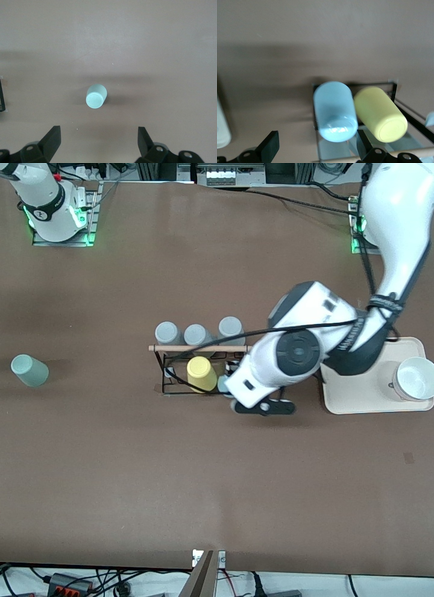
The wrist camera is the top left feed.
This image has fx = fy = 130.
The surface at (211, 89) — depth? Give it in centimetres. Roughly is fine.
50 cm

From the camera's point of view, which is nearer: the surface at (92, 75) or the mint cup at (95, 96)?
the mint cup at (95, 96)

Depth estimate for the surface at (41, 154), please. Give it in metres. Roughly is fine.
0.11 m

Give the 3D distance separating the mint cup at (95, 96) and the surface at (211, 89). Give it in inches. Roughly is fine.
17 in

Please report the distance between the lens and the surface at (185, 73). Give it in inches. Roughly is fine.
19 in

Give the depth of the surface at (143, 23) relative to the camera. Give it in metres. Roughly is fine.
0.45 m

